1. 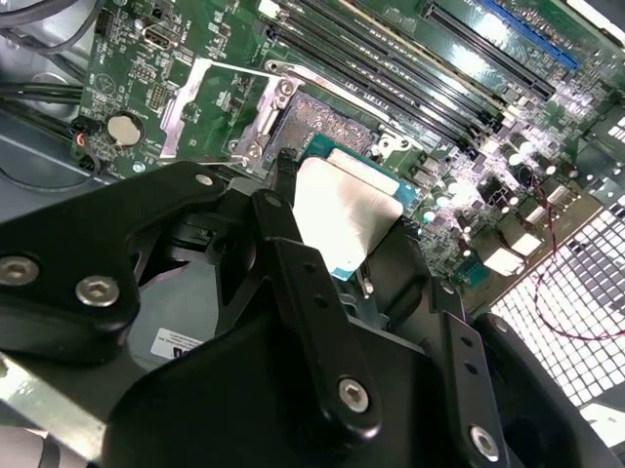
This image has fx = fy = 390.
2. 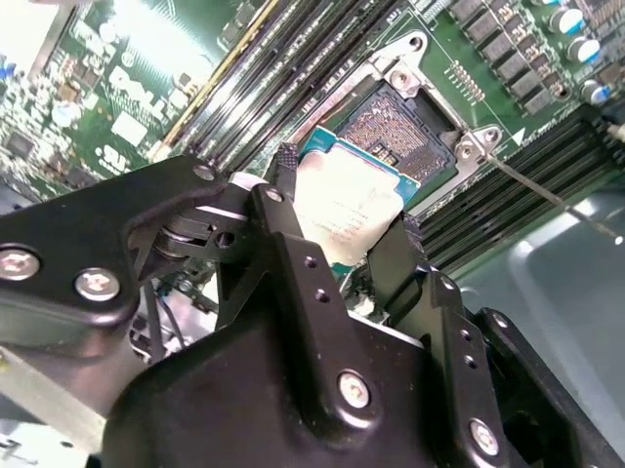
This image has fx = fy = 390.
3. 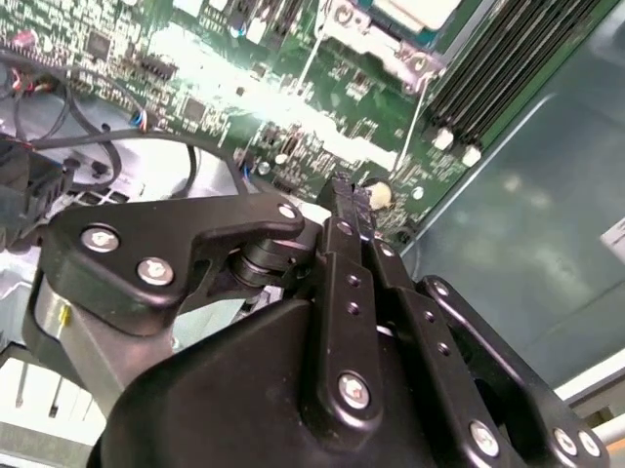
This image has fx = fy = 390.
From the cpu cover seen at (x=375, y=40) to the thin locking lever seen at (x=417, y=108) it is 4 centimeters.
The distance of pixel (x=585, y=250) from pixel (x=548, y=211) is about 3 centimeters.
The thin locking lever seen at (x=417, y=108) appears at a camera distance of 22 centimeters.
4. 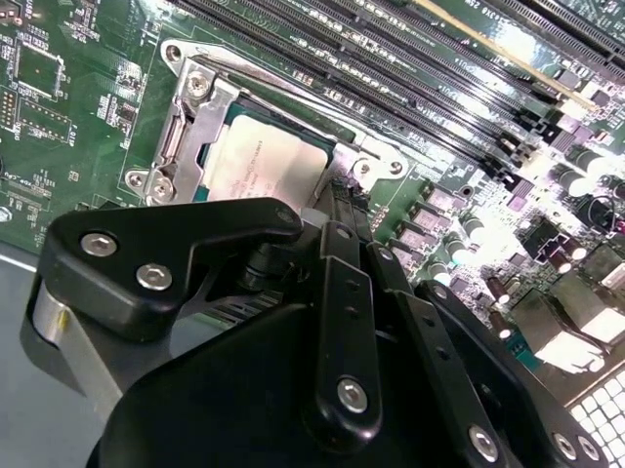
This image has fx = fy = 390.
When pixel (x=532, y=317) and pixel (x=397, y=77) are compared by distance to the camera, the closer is pixel (x=397, y=77).
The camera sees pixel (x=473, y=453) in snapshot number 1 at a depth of 6 centimeters.
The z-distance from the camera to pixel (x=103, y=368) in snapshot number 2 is 6 centimeters.
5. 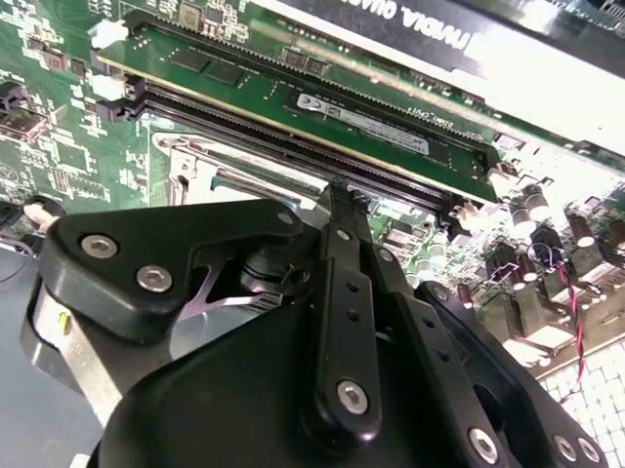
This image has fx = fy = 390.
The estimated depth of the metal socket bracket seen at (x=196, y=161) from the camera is 17 centimeters.
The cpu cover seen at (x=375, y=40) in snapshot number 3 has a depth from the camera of 20 centimeters.
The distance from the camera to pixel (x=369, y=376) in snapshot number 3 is 7 centimeters.
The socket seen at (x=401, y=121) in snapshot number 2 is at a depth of 17 centimeters.
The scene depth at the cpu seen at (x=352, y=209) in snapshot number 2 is 15 centimeters.
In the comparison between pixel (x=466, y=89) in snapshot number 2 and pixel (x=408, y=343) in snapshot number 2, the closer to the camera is pixel (x=408, y=343) in snapshot number 2.
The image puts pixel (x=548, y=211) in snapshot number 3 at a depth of 17 centimeters.
